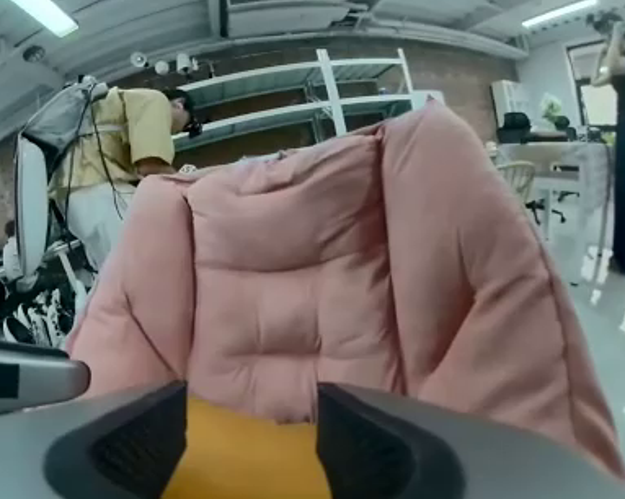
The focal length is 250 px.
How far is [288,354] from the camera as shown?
380 millimetres

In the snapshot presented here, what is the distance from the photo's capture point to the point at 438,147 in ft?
1.06

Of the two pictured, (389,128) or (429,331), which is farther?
(389,128)

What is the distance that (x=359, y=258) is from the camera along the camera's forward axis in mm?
382

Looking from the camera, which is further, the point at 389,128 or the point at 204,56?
the point at 204,56

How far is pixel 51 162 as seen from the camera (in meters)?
0.48

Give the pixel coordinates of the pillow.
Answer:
(248, 481)

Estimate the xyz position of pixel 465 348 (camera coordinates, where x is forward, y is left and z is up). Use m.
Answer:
(0.233, -0.160, -0.097)

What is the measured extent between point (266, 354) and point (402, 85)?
3325mm

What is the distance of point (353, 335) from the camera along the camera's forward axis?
34.7 centimetres

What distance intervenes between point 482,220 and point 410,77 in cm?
403.2

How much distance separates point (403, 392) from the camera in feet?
1.00

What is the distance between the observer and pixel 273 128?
2.67m

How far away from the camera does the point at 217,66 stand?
236.1 centimetres

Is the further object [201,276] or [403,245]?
[201,276]

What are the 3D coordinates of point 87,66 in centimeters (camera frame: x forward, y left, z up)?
(174.2, 246.5, 225.4)

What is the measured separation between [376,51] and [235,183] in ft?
12.39

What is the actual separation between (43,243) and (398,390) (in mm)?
956
